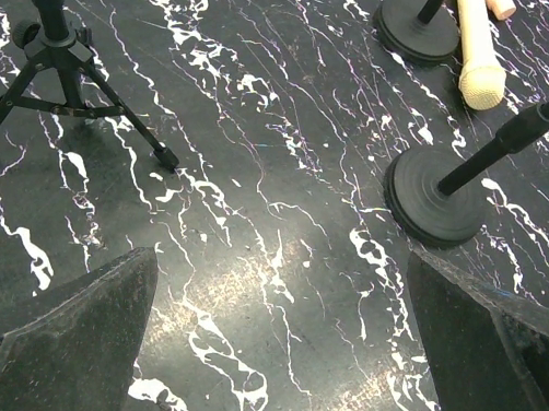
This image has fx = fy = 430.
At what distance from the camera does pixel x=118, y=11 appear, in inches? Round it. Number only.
17

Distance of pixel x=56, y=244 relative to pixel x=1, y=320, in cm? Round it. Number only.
27

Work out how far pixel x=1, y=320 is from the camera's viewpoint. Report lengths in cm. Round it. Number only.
8

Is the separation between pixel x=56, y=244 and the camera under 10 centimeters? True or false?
False.

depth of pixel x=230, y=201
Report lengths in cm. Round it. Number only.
38

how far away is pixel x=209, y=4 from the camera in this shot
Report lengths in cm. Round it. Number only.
47

